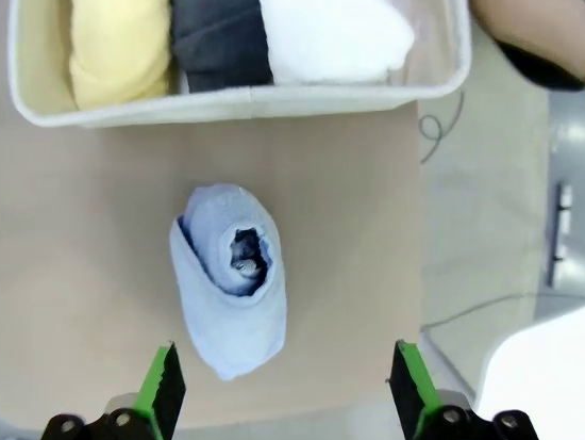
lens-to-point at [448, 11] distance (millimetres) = 219
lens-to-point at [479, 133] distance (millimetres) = 1352
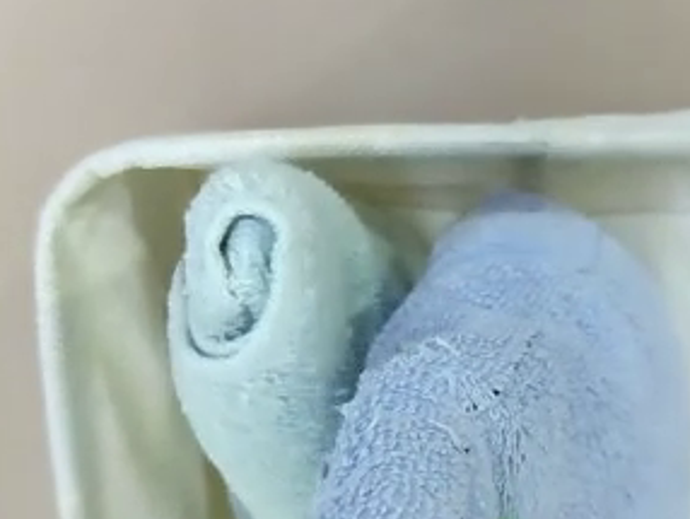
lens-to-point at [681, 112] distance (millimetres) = 336
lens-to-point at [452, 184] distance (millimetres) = 326
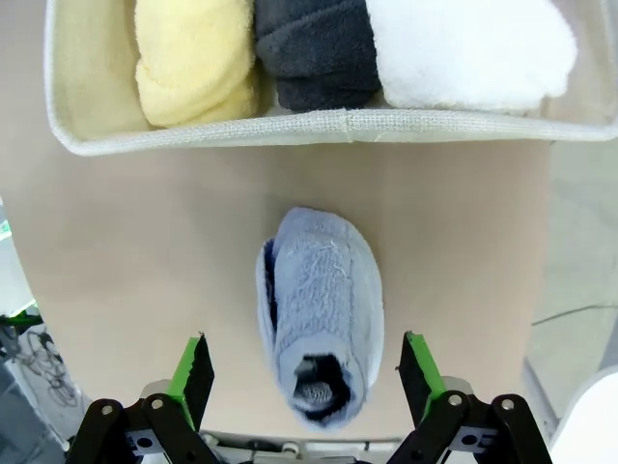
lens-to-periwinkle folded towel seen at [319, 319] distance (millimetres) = 108
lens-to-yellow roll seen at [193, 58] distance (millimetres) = 167
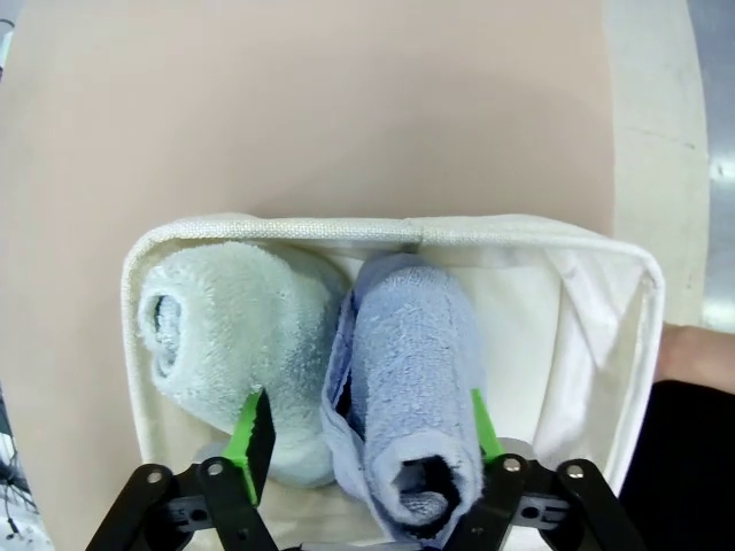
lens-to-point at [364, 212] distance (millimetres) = 299
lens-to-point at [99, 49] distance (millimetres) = 278
